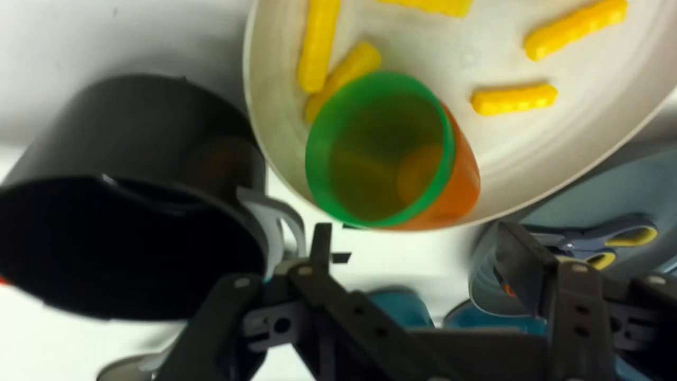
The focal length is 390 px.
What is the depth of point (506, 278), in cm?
15.4
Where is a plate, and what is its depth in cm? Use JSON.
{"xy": [449, 53], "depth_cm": 21.9}
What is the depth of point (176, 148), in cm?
17.4
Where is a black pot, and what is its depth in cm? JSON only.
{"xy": [132, 127], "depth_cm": 17.3}
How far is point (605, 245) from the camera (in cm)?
39.3
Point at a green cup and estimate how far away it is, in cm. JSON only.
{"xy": [317, 153], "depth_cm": 19.4}
